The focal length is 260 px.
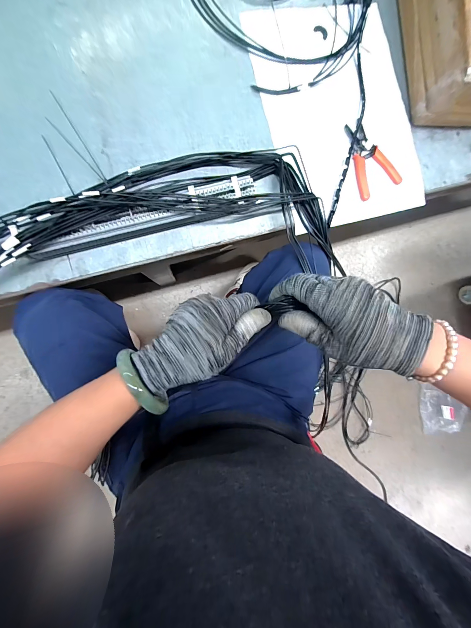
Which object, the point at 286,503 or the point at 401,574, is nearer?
the point at 401,574

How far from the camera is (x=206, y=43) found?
0.479 m

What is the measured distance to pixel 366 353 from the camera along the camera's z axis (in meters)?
0.218

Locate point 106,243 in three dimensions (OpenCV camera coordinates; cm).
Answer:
(-21.4, -11.6, 43.0)

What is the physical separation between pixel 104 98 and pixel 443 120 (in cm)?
66.3

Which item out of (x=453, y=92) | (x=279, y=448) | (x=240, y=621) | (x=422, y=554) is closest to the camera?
(x=240, y=621)

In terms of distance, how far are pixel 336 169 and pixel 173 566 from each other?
60.8 centimetres

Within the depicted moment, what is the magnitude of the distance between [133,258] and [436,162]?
666 millimetres

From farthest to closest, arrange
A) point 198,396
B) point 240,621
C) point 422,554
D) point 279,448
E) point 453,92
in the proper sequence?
point 453,92
point 198,396
point 279,448
point 422,554
point 240,621

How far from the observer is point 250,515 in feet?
0.601

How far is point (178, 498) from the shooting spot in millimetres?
189

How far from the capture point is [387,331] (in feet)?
0.697

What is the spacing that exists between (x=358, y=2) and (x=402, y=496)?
1.531 metres

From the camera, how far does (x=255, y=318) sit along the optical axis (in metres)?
0.248

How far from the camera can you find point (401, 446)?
3.366 ft

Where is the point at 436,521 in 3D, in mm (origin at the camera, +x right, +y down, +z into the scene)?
(790, 814, 1021)

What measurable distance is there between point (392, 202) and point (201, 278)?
1.932 feet

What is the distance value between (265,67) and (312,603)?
0.716 m

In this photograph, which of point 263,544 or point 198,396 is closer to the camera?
point 263,544

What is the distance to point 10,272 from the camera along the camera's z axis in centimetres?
41.7

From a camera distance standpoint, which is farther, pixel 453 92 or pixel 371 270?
pixel 371 270

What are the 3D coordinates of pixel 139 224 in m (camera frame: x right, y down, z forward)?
(-0.152, -0.141, 0.412)

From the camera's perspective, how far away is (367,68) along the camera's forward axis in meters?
0.525
